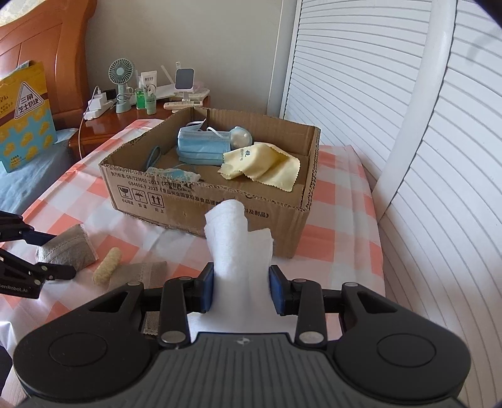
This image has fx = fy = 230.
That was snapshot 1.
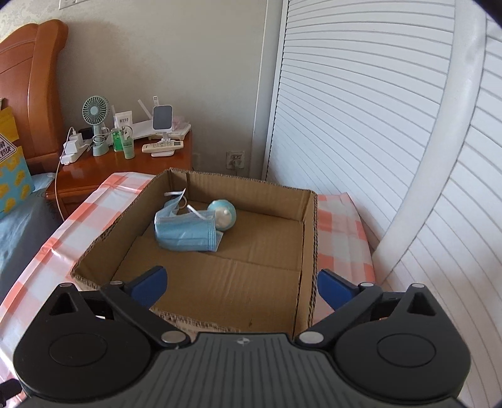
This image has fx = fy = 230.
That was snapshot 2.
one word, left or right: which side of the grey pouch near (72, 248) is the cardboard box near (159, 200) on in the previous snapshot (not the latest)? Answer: right
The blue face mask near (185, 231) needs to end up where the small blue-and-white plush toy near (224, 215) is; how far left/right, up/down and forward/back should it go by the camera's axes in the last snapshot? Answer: right by 2.0 in, then up by 0.8 in, then forward by 0.9 in
